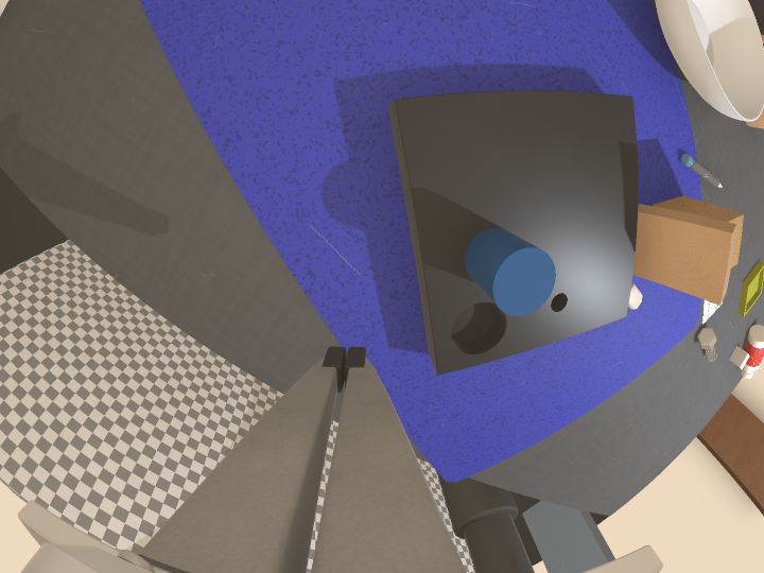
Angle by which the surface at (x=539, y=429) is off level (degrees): 0
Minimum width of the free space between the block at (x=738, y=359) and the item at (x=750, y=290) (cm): 9.3
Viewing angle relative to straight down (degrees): 23
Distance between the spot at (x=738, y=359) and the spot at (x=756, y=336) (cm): 5.9
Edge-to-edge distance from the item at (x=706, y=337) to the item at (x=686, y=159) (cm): 18.5
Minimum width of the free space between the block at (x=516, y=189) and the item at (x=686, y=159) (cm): 9.8
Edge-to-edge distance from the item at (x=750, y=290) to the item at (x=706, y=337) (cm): 9.0
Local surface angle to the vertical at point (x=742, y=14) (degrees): 10
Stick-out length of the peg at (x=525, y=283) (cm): 4.0
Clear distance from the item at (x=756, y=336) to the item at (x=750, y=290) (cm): 9.1
